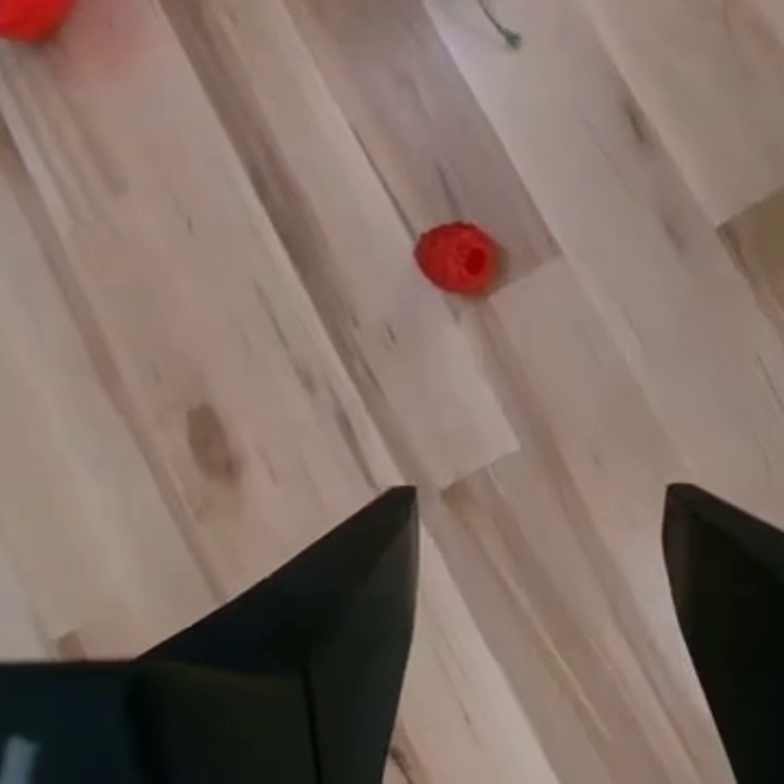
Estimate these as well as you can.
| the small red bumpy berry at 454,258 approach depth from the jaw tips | 5.1 in |
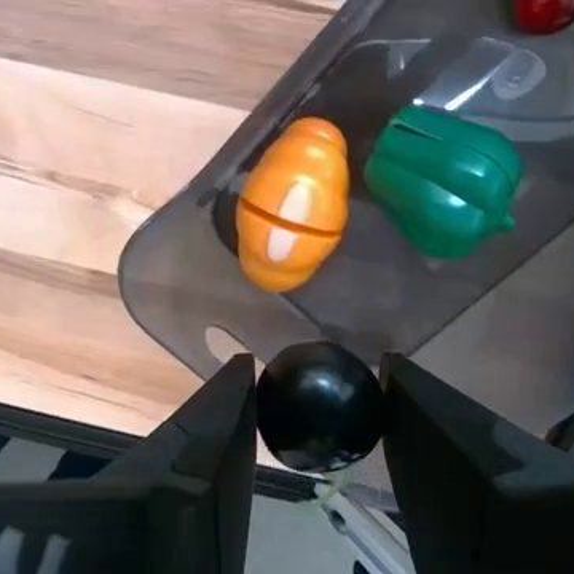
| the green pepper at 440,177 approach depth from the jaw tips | 3.3 in |
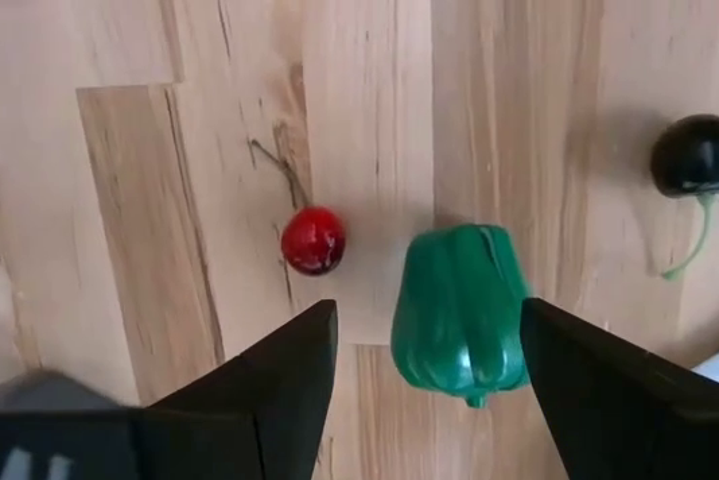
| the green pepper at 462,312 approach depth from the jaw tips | 0.6 in |
